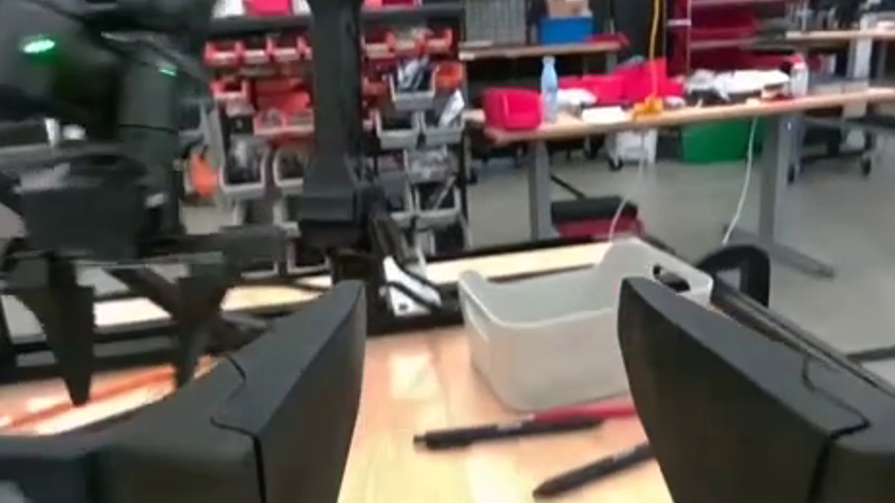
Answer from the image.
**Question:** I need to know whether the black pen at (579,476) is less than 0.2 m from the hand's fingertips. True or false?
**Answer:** False.

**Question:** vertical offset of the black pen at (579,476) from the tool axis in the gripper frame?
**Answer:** Down: 0.263 m.

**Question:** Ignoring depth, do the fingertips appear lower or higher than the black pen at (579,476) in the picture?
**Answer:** Higher.

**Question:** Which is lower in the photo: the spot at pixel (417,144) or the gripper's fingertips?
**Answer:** The gripper's fingertips.

